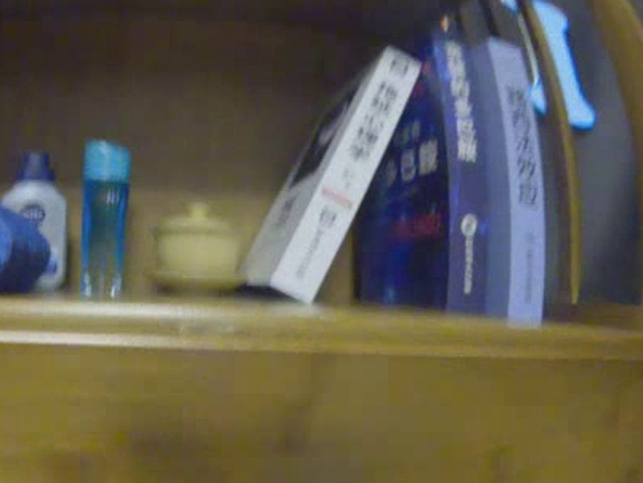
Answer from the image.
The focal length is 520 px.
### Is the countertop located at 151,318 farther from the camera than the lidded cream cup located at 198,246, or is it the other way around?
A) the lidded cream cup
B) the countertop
A

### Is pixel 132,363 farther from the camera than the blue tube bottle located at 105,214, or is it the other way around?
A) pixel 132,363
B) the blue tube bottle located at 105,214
B

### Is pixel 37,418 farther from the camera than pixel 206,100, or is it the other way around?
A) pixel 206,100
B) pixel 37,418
A

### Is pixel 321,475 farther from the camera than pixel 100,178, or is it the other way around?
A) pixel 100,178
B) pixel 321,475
A

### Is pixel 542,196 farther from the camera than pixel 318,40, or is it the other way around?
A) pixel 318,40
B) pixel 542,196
A

